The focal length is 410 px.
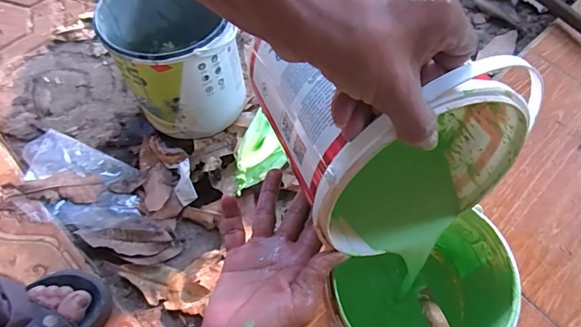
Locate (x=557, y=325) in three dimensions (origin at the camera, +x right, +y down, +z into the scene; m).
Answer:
(0.365, 0.222, 0.515)

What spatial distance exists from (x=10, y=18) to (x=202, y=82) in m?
0.504

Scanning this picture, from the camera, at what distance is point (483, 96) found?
0.252m

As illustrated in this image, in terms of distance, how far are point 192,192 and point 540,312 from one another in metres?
0.529

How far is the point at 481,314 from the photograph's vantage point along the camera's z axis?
1.431 feet

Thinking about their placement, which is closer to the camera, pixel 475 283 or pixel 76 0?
pixel 475 283

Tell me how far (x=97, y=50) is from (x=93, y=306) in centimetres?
49.1

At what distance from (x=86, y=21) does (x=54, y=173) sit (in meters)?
0.336

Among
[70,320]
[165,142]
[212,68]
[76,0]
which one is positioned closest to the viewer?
[70,320]

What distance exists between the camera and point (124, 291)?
59.8cm

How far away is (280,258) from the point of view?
35.5cm

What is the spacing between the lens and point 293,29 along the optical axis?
0.596 feet

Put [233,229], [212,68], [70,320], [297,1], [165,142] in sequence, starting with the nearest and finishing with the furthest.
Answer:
[297,1] → [233,229] → [70,320] → [212,68] → [165,142]

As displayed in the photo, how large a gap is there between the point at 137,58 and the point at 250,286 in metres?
0.360

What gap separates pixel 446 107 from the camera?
0.246 m

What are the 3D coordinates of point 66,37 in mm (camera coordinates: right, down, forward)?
(-413, -235, 839)

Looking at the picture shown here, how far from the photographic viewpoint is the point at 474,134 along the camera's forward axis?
14.69 inches

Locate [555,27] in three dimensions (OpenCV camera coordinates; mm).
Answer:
(525, -270, 774)

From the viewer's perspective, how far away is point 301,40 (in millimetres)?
186

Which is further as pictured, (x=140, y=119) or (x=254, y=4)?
(x=140, y=119)

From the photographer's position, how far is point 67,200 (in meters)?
0.653

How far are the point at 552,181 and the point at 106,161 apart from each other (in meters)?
0.717
